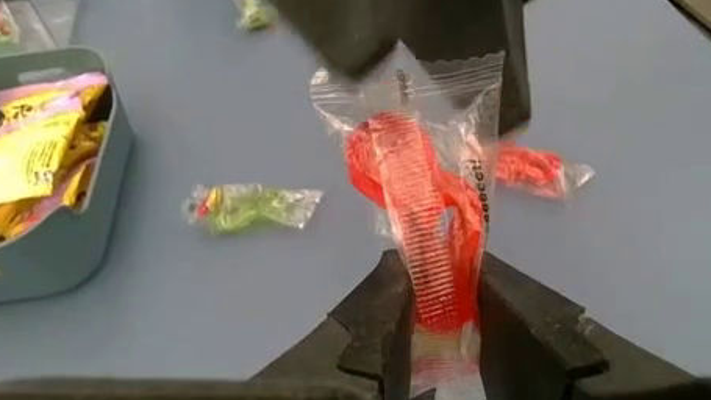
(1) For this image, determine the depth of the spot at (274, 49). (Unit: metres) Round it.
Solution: 0.41 metres
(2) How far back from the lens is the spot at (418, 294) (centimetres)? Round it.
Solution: 9 centimetres
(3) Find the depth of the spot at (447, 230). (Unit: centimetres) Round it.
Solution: 9 centimetres
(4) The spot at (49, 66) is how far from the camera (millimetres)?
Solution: 338 millimetres
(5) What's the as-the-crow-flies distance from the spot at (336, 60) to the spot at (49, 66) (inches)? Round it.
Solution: 13 inches
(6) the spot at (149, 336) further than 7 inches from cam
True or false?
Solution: True
